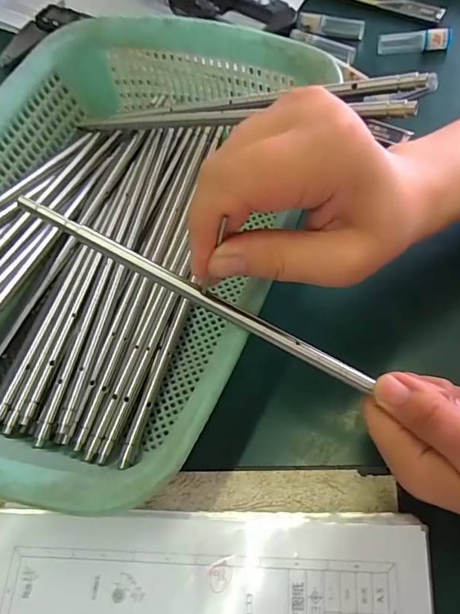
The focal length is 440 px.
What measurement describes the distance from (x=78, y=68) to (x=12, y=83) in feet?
0.156

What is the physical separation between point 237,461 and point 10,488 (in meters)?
0.115

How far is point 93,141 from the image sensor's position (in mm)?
359

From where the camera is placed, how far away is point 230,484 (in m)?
0.241

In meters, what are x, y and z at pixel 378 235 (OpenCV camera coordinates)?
(0.061, -0.025, 0.174)

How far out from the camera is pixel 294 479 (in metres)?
0.234

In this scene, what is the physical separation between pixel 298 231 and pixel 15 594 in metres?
0.216

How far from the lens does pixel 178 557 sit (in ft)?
0.660

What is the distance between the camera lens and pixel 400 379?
0.616 feet

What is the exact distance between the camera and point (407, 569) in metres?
0.175

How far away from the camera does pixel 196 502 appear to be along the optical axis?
0.239 meters

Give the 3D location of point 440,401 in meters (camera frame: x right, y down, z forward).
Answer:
(0.093, 0.043, 0.177)

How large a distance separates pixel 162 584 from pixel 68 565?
0.162 feet

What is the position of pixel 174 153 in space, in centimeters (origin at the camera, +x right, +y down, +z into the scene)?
(-3.4, -10.1, 34.0)

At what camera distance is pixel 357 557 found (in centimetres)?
18.2

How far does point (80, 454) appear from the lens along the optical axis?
253 millimetres
